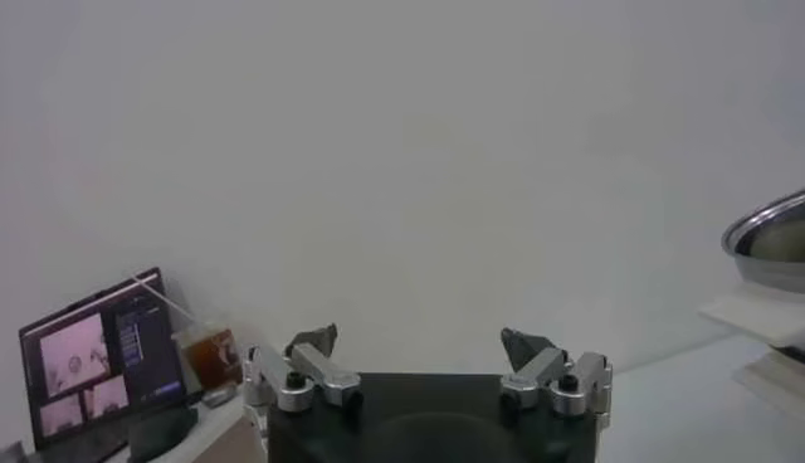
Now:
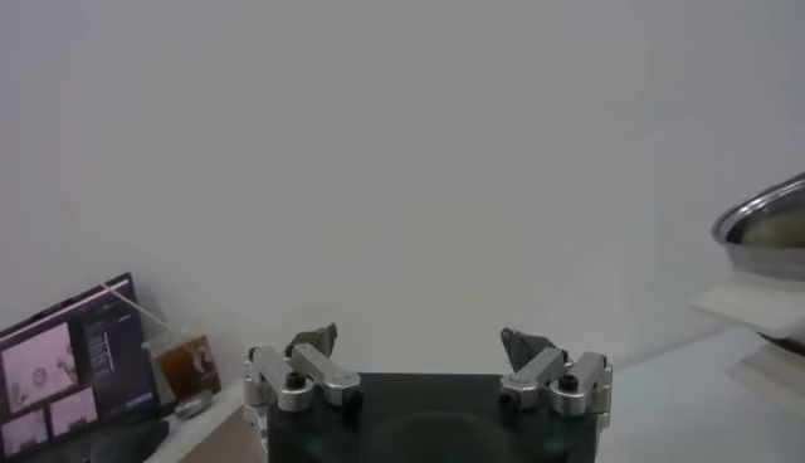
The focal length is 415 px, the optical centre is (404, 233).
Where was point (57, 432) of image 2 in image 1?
[91, 416]
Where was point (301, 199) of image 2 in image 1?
[322, 199]
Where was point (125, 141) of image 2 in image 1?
[155, 141]
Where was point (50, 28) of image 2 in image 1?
[88, 33]
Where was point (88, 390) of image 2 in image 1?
[120, 378]
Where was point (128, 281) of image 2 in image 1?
[157, 275]
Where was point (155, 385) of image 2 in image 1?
[182, 375]
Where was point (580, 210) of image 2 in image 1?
[595, 215]
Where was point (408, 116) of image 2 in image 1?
[427, 121]
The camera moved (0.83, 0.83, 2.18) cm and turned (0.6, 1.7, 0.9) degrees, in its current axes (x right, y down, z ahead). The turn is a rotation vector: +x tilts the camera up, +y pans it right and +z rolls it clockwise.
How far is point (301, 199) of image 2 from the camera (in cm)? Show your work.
In image 1: (322, 199)
Lens distortion: small
With the camera's turn undone = (322, 199) rotated by (-0.6, -1.7, -0.9) degrees = (309, 205)
Parallax in x = 309 - 301 = 8 px, too small to triangulate
Depth by eye ≈ 68.9 cm
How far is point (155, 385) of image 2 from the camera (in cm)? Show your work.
In image 1: (182, 375)
Lens distortion: small
With the camera's turn undone = (182, 375) rotated by (-0.6, -1.7, -0.9) degrees = (167, 386)
Parallax in x = 167 - 155 = 12 px
Pixels from centre = 167 - 404 = -237 px
Depth = (focal length * move right - pixels from centre * move ahead) / parallax = (415 * 0.83 - (-237) * 2.18) / 12 = (344.45 - (-516.66)) / 12 = 861.11 / 12 = 71.8 cm
